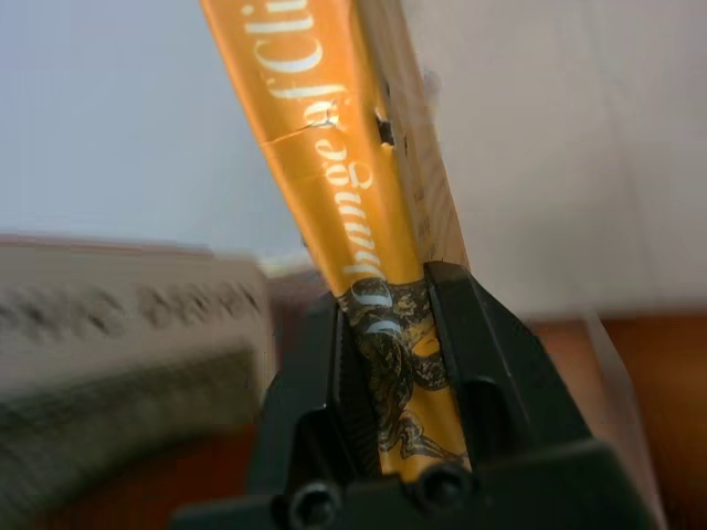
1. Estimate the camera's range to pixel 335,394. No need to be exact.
66 millimetres
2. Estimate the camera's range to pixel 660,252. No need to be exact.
302 millimetres
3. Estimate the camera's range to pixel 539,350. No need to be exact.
66 millimetres
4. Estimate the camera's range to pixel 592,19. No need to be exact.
351 millimetres
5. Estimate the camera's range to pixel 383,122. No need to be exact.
71 millimetres
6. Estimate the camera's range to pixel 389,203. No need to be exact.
73 millimetres
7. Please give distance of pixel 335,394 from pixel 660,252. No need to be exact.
323 millimetres
